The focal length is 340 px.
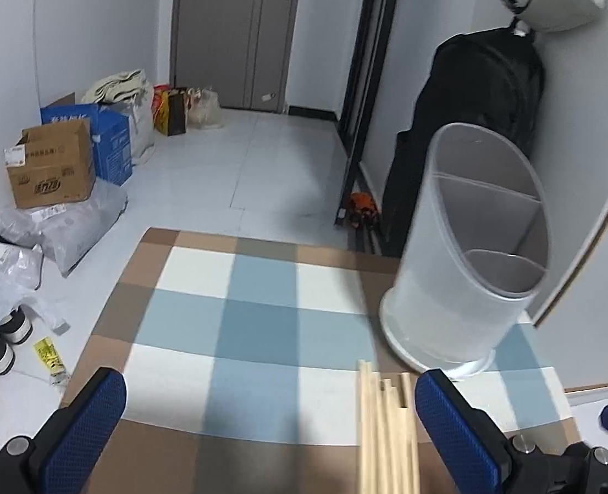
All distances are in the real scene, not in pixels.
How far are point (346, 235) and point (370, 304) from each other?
2.840 ft

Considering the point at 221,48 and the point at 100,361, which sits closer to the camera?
the point at 100,361

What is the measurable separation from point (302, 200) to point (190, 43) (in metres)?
1.646

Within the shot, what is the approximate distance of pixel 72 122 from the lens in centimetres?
81.9

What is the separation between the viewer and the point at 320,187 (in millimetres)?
1443

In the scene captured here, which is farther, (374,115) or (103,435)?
(374,115)

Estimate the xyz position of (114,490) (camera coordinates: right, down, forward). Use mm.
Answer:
(-107, 140, 135)

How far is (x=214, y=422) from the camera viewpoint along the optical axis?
191 millimetres

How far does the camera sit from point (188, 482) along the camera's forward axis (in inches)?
6.06

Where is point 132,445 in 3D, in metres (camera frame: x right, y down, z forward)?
(-0.104, 0.121, 0.162)

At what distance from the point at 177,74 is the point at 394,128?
5.877ft

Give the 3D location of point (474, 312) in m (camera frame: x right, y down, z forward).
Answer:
(0.114, 0.041, 0.202)

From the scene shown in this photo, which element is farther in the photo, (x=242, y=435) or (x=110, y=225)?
(x=110, y=225)

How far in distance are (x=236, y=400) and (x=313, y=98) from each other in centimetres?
240.4

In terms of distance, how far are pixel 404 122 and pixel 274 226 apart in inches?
22.75

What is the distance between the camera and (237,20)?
6.320 feet

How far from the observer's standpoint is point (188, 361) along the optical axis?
22.4cm

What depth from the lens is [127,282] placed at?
10.68 inches

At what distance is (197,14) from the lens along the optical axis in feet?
6.134

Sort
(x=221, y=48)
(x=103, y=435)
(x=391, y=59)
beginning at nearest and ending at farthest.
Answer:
(x=103, y=435) < (x=391, y=59) < (x=221, y=48)

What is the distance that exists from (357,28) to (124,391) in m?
2.226

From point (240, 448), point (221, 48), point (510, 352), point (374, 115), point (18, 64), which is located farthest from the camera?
point (221, 48)

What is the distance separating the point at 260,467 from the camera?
0.567ft
